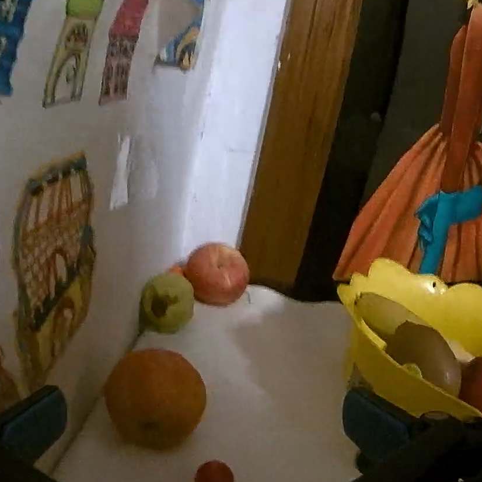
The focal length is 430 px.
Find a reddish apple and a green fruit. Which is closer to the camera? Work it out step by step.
Reddish apple: pixel (218, 271), depth ~ 44.4 cm
Green fruit: pixel (166, 294), depth ~ 38.5 cm
Comparison: 38.5 < 44.4
Answer: green fruit
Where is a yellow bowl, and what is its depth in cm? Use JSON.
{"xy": [464, 313], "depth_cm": 37.0}
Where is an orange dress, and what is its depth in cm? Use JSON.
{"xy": [449, 160], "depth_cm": 76.1}
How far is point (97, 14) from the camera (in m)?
0.16
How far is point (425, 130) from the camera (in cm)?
70.4
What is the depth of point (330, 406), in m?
0.35
